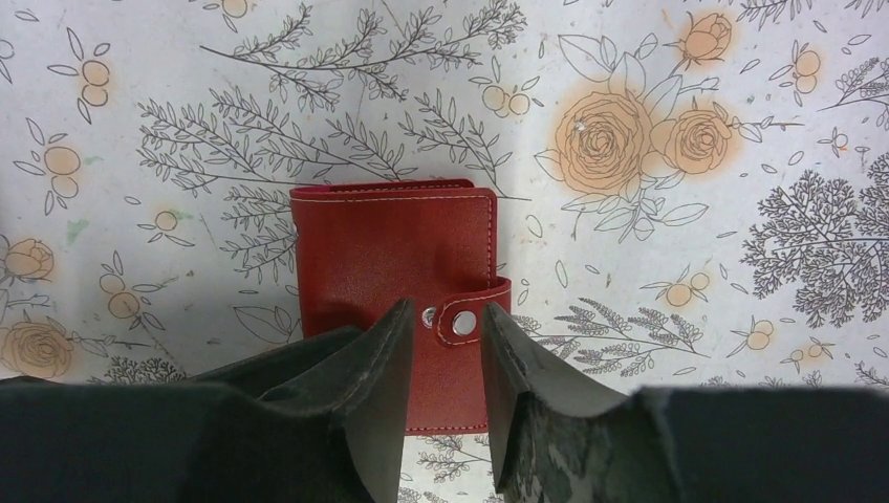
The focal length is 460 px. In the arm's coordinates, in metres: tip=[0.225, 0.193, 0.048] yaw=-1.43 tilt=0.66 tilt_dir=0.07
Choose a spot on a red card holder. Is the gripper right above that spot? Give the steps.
Red card holder: at (396, 241)
Spot straight below the gripper: (443, 286)
Gap right in the picture ~ -0.018 m
Gap up in the picture ~ 0.019 m
Picture right, in the arm's axes = (cos(yaw), sin(yaw)) = (cos(-1.43), sin(-1.43)) = (0.140, -0.990)
Picture up, in the arm's axes = (-sin(yaw), cos(yaw)) = (0.990, 0.140)
Move = gap right * picture right + gap up * picture up = -0.018 * (0.140, -0.990) + 0.019 * (0.990, 0.140) = (0.016, 0.020) m
Goal = tip + move = (0.225, 0.193) + (0.016, 0.020) = (0.241, 0.213) m
Length of the move = sqrt(0.016**2 + 0.020**2) = 0.026 m
Lined up (within 0.02 m)? 0.026 >= 0.02, so no
